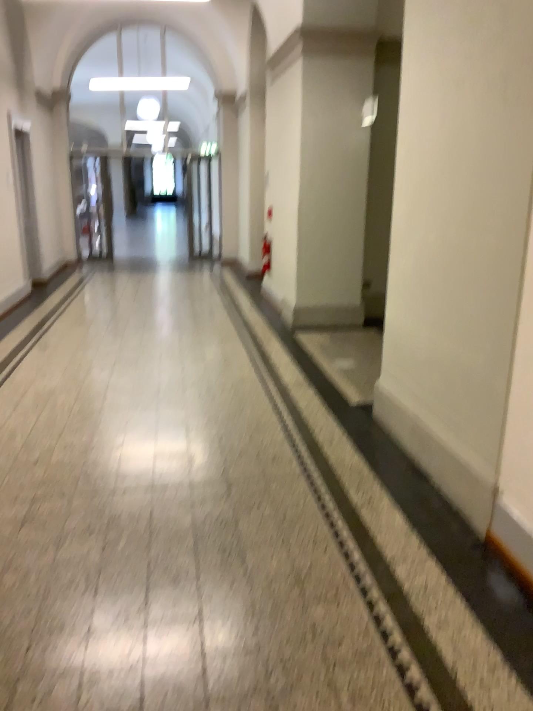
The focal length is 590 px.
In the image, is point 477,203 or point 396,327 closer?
point 477,203

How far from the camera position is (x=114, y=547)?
2.64 m

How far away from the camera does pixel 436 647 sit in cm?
207

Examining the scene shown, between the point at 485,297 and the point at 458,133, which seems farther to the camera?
the point at 458,133

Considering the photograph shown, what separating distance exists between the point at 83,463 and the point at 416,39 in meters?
3.05

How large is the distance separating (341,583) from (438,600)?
1.24 ft

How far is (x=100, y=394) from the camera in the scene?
178 inches

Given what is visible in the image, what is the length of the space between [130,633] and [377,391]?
244 cm

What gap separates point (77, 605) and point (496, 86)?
8.90 ft

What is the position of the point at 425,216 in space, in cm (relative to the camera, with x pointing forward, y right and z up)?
(325, 87, 72)

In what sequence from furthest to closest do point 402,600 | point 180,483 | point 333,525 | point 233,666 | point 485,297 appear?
point 180,483, point 333,525, point 485,297, point 402,600, point 233,666

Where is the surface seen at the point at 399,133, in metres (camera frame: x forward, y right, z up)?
(3.51, 0.80, 1.27)

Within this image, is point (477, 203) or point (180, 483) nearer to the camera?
point (477, 203)

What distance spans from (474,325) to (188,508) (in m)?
1.64

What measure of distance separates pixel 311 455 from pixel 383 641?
1.52 m

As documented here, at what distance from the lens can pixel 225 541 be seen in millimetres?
2688

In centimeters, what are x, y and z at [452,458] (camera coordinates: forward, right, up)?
(297, 94, -55)

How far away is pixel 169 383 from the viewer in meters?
4.76

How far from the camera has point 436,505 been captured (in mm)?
2998

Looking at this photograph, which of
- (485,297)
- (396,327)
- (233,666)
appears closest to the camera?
(233,666)

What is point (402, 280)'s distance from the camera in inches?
142

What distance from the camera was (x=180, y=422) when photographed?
13.2 ft

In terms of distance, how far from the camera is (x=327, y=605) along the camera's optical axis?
2.27 m
